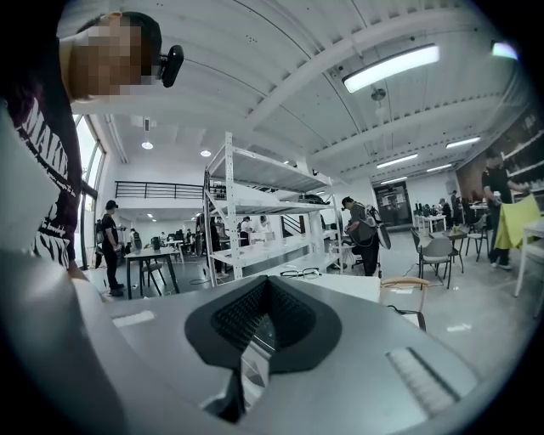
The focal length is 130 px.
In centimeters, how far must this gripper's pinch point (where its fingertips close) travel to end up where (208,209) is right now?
135.3

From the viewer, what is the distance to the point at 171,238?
13.936 feet

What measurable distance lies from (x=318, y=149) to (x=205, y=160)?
19.263ft

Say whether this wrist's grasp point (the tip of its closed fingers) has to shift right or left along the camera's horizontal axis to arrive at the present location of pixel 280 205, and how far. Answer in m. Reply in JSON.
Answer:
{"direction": "right", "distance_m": 0.087}

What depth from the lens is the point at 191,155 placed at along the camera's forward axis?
18.013ft

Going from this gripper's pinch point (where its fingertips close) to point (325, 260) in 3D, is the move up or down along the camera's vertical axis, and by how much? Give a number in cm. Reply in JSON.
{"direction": "down", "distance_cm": 67.7}

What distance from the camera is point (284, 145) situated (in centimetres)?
230.3

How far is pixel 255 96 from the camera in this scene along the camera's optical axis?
135.8cm

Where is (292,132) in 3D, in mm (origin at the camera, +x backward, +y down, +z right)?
(-2215, -1551, 415)

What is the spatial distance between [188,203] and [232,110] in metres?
5.851

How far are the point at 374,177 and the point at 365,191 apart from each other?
2.643ft

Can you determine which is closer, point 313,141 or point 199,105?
point 199,105

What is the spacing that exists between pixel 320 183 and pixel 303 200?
0.455 meters

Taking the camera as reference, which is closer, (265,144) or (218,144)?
(265,144)

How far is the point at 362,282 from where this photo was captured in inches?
11.80

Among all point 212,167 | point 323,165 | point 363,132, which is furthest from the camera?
point 323,165

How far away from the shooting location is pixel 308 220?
2576 millimetres

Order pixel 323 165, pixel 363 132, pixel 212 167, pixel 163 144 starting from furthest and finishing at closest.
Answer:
1. pixel 163 144
2. pixel 323 165
3. pixel 363 132
4. pixel 212 167

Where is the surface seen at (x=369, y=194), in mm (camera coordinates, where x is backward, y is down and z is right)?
(-4438, -753, 3972)

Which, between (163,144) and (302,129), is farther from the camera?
(163,144)

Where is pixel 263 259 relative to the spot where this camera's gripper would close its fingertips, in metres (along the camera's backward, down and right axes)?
(-0.836, 0.298, -0.055)

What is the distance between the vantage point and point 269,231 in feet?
15.374

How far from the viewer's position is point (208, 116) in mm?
1350

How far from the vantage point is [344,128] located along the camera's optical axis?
2081 mm

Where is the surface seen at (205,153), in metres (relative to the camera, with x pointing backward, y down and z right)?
(-5.530, -2.940, -3.216)

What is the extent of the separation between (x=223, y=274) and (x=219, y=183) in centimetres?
637.2

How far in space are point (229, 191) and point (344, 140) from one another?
295.4 cm
